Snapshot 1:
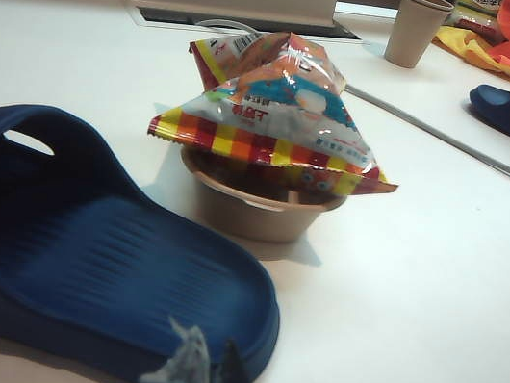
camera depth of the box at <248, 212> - 276 mm
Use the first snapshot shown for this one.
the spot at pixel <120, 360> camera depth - 196 mm
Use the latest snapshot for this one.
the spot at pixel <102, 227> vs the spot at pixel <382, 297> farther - The spot at pixel <382, 297>
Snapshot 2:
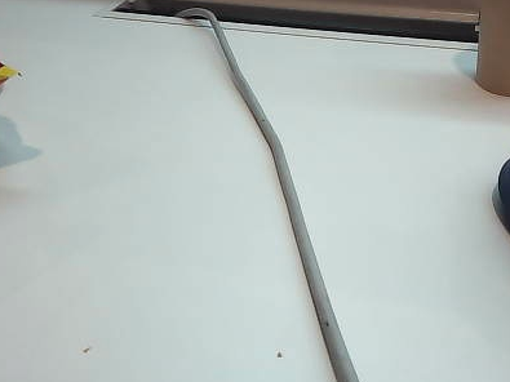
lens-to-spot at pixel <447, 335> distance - 261 mm
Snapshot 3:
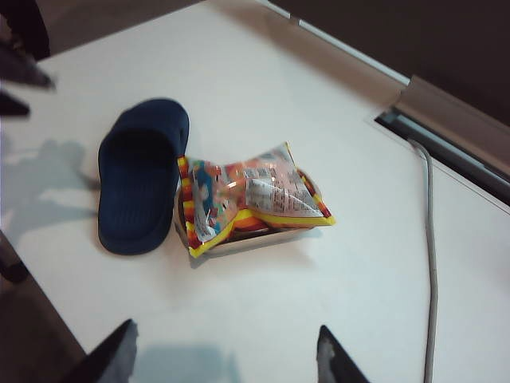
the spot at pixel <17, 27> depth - 1549 mm
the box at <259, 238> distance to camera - 437 mm
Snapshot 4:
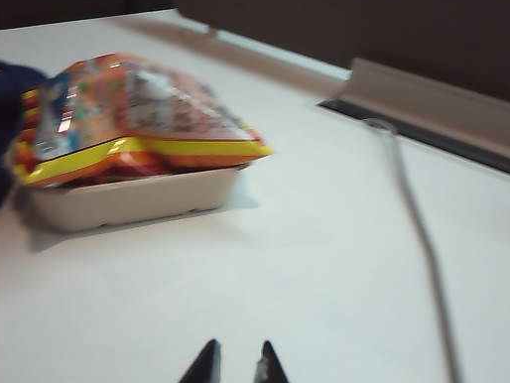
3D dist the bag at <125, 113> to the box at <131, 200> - 65 mm
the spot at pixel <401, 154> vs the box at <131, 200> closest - The box at <131, 200>
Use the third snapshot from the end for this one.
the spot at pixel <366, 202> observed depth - 344 mm
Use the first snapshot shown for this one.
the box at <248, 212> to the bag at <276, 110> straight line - 67 mm
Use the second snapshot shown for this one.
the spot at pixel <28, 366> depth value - 263 mm
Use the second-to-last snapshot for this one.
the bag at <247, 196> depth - 415 mm
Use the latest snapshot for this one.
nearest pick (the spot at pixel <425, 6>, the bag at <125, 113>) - The bag at <125, 113>
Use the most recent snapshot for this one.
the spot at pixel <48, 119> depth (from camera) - 304 mm
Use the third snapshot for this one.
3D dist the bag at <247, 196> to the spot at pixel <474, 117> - 455 mm
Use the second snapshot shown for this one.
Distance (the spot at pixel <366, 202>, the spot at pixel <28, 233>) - 191 mm
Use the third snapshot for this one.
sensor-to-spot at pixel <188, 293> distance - 436 mm
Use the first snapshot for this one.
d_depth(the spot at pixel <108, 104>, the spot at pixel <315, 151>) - 134 mm
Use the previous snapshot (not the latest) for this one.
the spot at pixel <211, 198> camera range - 395 mm
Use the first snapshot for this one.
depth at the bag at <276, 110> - 249 mm
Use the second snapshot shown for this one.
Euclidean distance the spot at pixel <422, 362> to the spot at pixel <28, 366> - 170 mm
